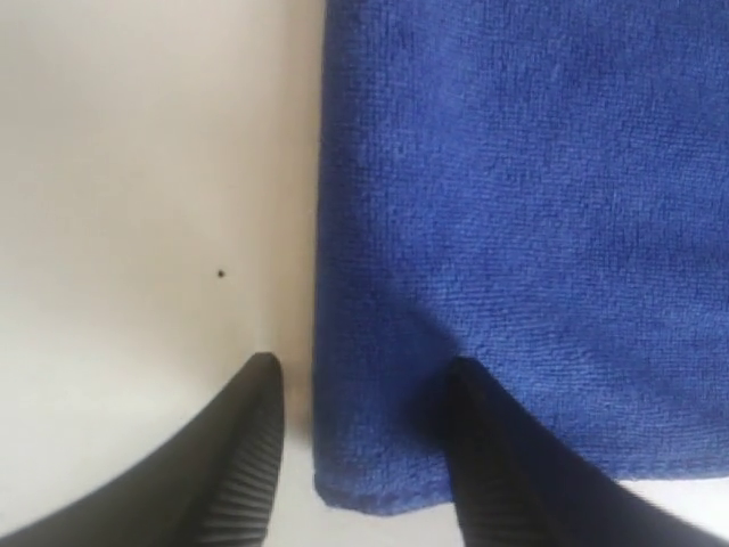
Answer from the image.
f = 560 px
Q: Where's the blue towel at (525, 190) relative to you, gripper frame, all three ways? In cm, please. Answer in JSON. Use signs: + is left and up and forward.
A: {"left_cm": -3.7, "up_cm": 4.0, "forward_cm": 2.2}
